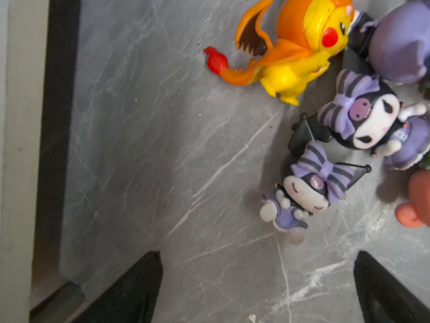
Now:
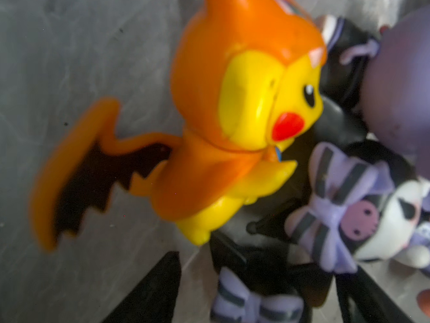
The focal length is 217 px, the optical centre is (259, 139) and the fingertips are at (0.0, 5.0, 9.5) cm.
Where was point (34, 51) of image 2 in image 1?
[197, 1]
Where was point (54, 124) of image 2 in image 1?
[191, 43]
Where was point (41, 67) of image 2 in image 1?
[197, 11]
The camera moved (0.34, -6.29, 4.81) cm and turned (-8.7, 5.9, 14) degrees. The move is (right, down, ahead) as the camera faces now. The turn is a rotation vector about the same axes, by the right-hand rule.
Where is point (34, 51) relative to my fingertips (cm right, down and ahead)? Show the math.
Same point in image 1: (197, 1)
Lens distortion: small
With the camera's turn undone = (197, 1) rotated by (8.7, -5.9, -14) degrees = (121, -32)
Disparity in x = 121 − 34 = 87 px
Pixels from centre = 121 − 259 = -138 px
Depth = (focal length × move right − pixels from centre × move ahead) / disparity = (217 × 0.34 − (-138) × 4.81) / 87 = (73.78 − (-663.78)) / 87 = 737.56 / 87 = 8.5 cm
Right of the camera = (x − centre x) × depth / focal length = (34 − 259) × 8.5 / 217 = -8.8 cm
Down from the camera = (y − centre y) × depth / focal length = (51 − 139) × 8.5 / 217 = -3.4 cm
Offset = (right, down, depth) − fingertips = (-8.8, -3.4, 8.5) − (0.0, 5.0, 9.5) = (-8.8, -8.4, -1.0) cm
Would the fingertips close on that exact spot? no
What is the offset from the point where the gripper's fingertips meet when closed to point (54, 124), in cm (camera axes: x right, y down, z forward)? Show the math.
Same point in image 1: (191, 43)
Lens distortion: small, but non-square pixels can throw off triangulation
Estimated depth ≈ 8.6 cm
Right of the camera = (x − centre x) × depth / focal length = (54 − 259) × 8.6 / 217 = -8.1 cm
Down from the camera = (y − centre y) × depth / focal length = (124 − 139) × 8.6 / 217 = -0.6 cm
Offset = (right, down, depth) − fingertips = (-8.1, -0.6, 8.6) − (0.0, 5.0, 9.5) = (-8.1, -5.6, -0.9) cm
Would the fingertips close on that exact spot? no
